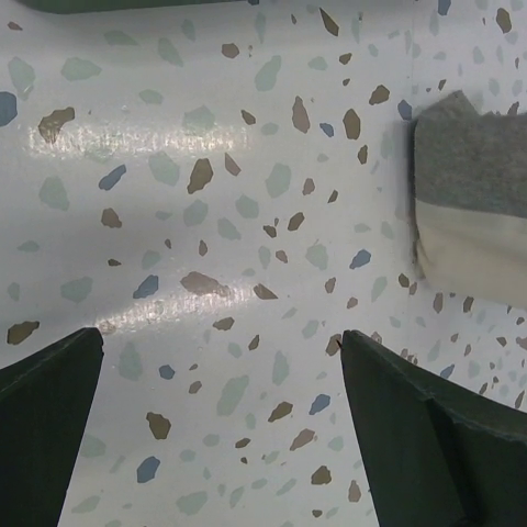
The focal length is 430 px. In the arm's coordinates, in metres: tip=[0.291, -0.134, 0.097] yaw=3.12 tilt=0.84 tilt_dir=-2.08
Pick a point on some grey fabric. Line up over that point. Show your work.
Grey fabric: pixel (512, 165)
Where the gripper would land: (150, 295)
Offset right in the image ~ 0.192 m
Offset up in the image ~ 0.070 m
Image right, in the arm's axes = (cos(yaw), sin(yaw)) = (cos(3.12), sin(3.12)) = (-1.000, 0.022)
Image up, in the arm's axes = (-sin(yaw), cos(yaw)) = (-0.022, -1.000)
Move = offset right * image right + offset up * image up = 0.192 * (-1.000, 0.022) + 0.070 * (-0.022, -1.000) = (-0.194, -0.066) m
Goal = tip + move = (0.291, -0.134) + (-0.194, -0.066) = (0.097, -0.200) m
Distance to move = sqrt((-0.194)**2 + (-0.066)**2) = 0.205 m
Lined up before moving (within 0.02 m)? 0.205 >= 0.02, so no
